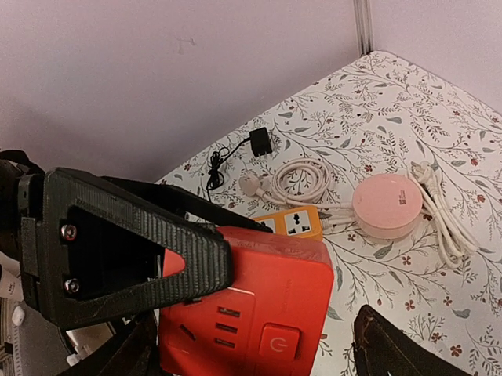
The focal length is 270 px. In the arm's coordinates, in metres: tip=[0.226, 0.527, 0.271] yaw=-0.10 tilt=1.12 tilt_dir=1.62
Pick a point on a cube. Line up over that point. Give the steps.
Cube: pixel (267, 305)
Going straight down, the gripper lands at: (255, 324)
Offset right in the image ≈ 0.010 m
Offset up in the image ≈ 0.003 m
Image right, in the arm's axes = (cos(yaw), sin(yaw)) = (cos(-0.10), sin(-0.10)) = (0.995, -0.100)
Image up, in the arm's axes = (-sin(yaw), cos(yaw)) = (0.100, 0.995)
Move = offset right · image right + offset up · image up = 0.010 · (0.995, -0.100) + 0.003 · (0.100, 0.995) = (0.010, 0.002) m
Goal = tip + move = (0.226, 0.527) + (0.010, 0.002) = (0.236, 0.529) m
Distance to move = √(0.010² + 0.002²) = 0.010 m
Lined up already (within 0.02 m)? 0.010 < 0.02, so yes
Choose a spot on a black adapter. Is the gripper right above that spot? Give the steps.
Black adapter: pixel (259, 140)
Going straight down, the gripper lands at: (255, 324)
Offset right in the image ≈ -0.054 m
Offset up in the image ≈ 0.355 m
Image right, in the arm's axes = (cos(yaw), sin(yaw)) = (cos(-0.10), sin(-0.10)) = (0.995, -0.100)
Image up, in the arm's axes = (-sin(yaw), cos(yaw)) = (0.100, 0.995)
Move = offset right · image right + offset up · image up = -0.054 · (0.995, -0.100) + 0.355 · (0.100, 0.995) = (-0.018, 0.359) m
Goal = tip + move = (0.226, 0.527) + (-0.018, 0.359) = (0.208, 0.886) m
Distance to move = √((-0.018)² + 0.359²) = 0.359 m
Lined up (within 0.02 m)? 0.359 ≥ 0.02, so no
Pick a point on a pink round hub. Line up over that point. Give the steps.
Pink round hub: pixel (390, 205)
Going straight down, the gripper lands at: (255, 324)
Offset right in the image ≈ 0.126 m
Offset up in the image ≈ 0.161 m
Image right, in the arm's axes = (cos(yaw), sin(yaw)) = (cos(-0.10), sin(-0.10)) = (0.995, -0.100)
Image up, in the arm's axes = (-sin(yaw), cos(yaw)) = (0.100, 0.995)
Move = offset right · image right + offset up · image up = 0.126 · (0.995, -0.100) + 0.161 · (0.100, 0.995) = (0.141, 0.148) m
Goal = tip + move = (0.226, 0.527) + (0.141, 0.148) = (0.367, 0.675) m
Distance to move = √(0.141² + 0.148²) = 0.204 m
Lined up already (within 0.02 m)? 0.204 ≥ 0.02, so no
